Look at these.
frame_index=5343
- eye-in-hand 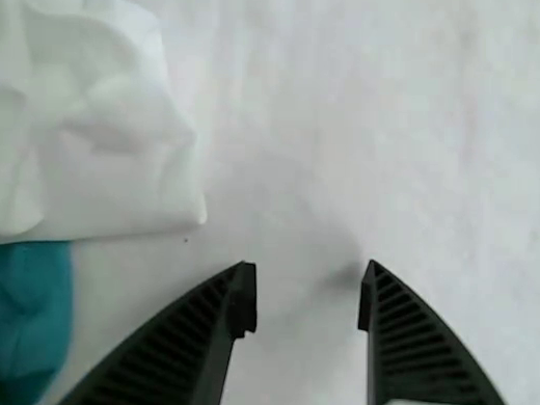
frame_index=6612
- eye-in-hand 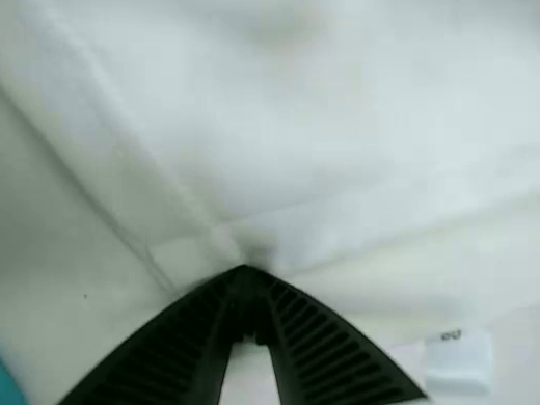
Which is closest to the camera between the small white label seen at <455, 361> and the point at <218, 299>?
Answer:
the point at <218, 299>
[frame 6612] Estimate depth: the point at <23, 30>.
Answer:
8.4 cm
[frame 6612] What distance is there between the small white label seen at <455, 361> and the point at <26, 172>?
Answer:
12.0 cm
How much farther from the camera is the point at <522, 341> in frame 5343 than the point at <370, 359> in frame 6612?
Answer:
3.4 cm
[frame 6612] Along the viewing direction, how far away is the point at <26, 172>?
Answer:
10.4 cm
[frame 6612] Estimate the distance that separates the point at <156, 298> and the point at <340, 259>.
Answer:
4.8 cm
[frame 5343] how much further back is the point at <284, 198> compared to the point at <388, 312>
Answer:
2.4 cm
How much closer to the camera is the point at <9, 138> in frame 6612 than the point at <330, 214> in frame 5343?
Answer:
2.5 cm
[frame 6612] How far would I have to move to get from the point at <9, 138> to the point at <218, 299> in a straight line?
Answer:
5.7 cm
